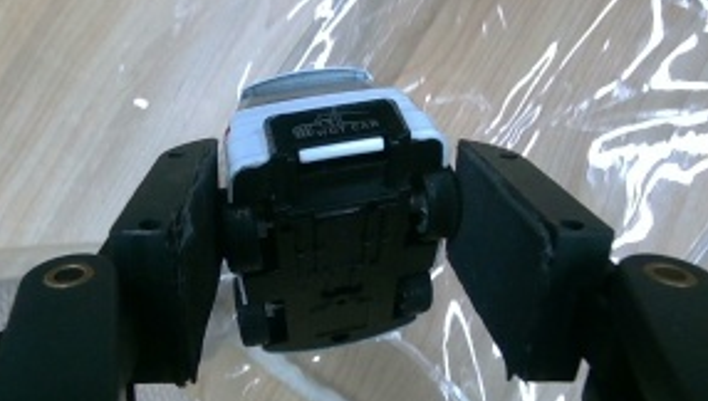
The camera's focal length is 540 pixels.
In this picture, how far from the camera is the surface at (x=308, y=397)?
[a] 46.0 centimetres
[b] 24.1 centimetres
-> b
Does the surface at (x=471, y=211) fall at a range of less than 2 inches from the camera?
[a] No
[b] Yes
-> a
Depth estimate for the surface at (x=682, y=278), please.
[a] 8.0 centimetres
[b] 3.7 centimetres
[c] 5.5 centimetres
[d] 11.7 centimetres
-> a
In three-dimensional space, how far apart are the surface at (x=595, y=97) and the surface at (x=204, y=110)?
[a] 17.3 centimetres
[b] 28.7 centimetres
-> a
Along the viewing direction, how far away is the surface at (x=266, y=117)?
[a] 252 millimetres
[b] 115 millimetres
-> b
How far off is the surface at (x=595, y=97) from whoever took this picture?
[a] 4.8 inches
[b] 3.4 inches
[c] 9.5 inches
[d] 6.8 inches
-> c
